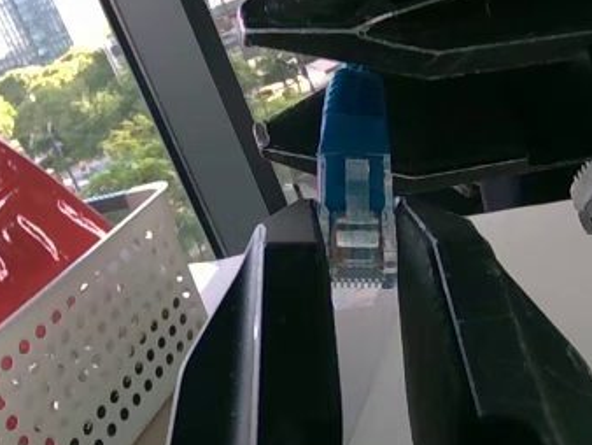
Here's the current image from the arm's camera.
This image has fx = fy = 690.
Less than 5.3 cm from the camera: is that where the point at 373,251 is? nope
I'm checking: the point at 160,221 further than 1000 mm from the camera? nope
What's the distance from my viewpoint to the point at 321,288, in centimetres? Maybe 7.3 cm.
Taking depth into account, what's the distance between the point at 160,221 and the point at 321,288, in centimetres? Straight line: 39.1 cm.
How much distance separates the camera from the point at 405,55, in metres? I'd say 0.092 m.
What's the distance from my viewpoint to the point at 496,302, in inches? The point at 496,302 sits about 2.8 in away.
